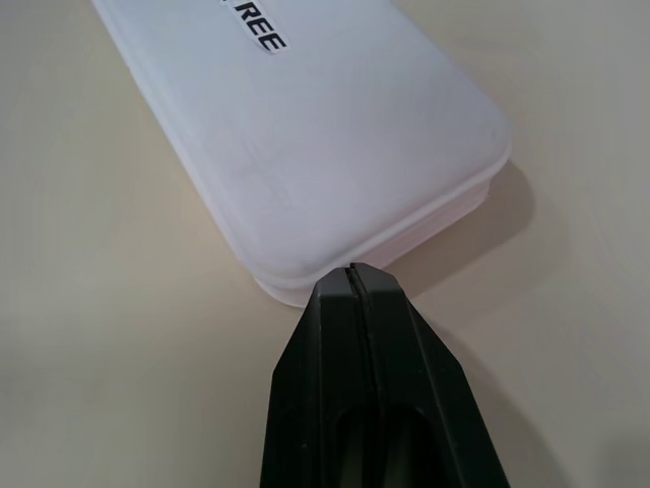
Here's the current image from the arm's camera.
The point at (183, 157) has a depth from the camera of 11 cm.
The distance between the camera and the point at (278, 269) comes out to 9 cm.
The point at (340, 164) and the point at (376, 348) differ in depth, and the closer of them is the point at (376, 348).
Seen from the camera, the point at (394, 137) lies at a depth of 11 cm.
